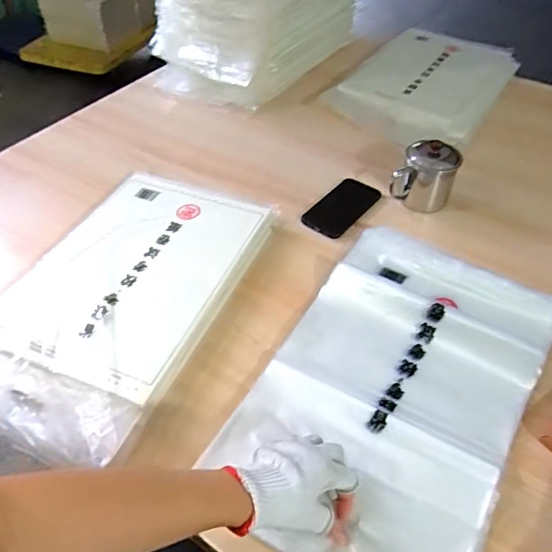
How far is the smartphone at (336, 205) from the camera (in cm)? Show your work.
Edge pixels: (315, 231), (365, 184)
Actual size parallel to the image plane ≈ 11.8 cm
Size in the image = √((365 - 315)² + (231 - 184)²) = 69 px
Focal length ≈ 490 px
Distance = focal length × actual size / size in the image = 490 × 11.8 / 69 = 83.8 cm
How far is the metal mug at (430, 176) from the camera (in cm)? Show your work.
Edge pixels: (439, 140), (412, 210)
Actual size parallel to the image plane ≈ 12.7 cm
Size in the image = √((439 - 412)² + (210 - 140)²) = 75 px
Distance = focal length × actual size / size in the image = 490 × 12.7 / 75 = 83.0 cm
